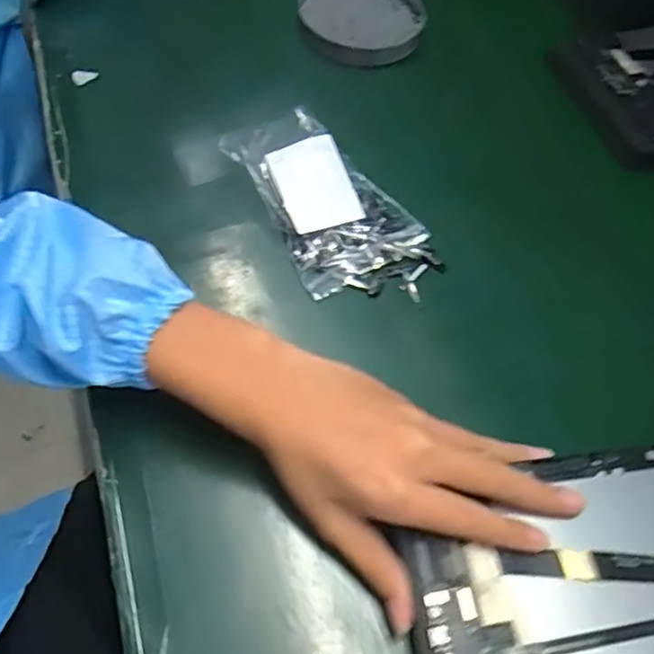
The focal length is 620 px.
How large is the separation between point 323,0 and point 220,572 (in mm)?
501

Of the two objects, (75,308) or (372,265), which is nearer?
(75,308)

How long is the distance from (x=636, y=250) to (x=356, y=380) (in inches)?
17.02

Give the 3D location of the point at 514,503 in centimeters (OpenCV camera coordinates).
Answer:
(9.4, 8.9, 31.4)

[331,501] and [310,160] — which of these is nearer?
[331,501]

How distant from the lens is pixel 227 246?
0.471m

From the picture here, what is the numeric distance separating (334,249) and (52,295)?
18.5 cm

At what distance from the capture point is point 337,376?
322mm

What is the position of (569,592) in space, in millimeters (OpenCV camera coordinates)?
(118, 129, 305)

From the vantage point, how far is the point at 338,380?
32.0 cm

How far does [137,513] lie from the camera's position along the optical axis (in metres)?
0.342

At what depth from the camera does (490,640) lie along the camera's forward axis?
29.0 cm

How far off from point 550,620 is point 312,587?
0.117m

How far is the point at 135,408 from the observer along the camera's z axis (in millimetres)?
360

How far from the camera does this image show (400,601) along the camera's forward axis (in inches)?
11.77

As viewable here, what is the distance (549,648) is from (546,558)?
4.1 centimetres

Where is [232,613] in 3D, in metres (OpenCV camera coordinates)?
(-0.048, 0.144, 0.319)

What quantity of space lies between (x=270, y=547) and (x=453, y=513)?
0.330 ft

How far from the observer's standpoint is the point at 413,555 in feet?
1.007

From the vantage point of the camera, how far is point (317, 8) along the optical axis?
0.566m

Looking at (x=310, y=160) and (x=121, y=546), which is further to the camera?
(x=310, y=160)
